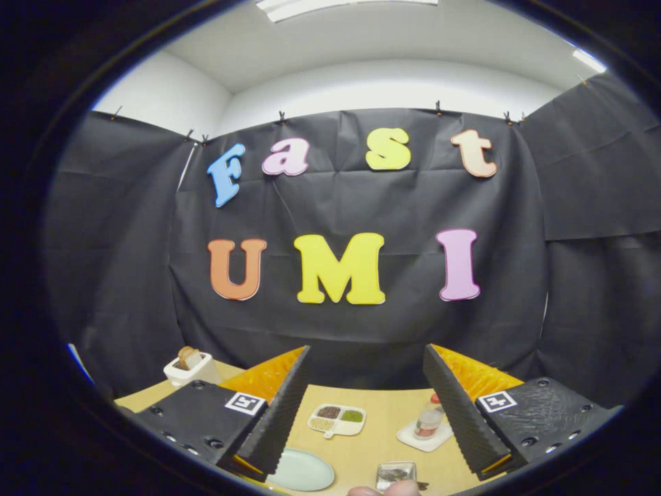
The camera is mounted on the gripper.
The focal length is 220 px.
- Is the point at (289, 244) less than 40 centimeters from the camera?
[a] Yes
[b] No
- [b]
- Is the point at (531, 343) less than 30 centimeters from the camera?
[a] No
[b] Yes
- [a]
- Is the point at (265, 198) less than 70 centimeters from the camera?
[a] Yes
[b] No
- [b]
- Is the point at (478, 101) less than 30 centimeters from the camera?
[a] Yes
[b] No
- [b]
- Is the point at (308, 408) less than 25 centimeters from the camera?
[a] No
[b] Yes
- [a]
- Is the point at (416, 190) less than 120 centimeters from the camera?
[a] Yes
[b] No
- [a]
